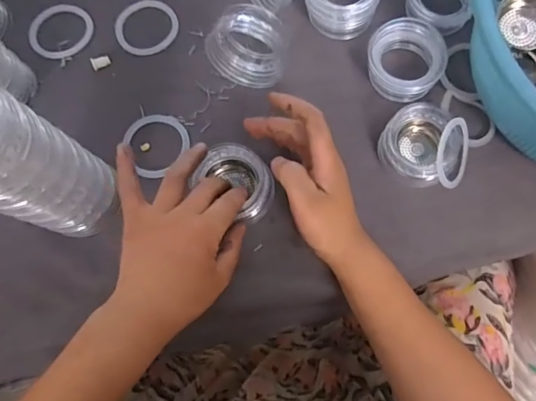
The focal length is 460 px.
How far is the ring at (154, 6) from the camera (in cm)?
43.8
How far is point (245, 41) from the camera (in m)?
0.382
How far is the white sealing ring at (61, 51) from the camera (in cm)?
43.7
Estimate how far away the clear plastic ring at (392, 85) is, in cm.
41.1
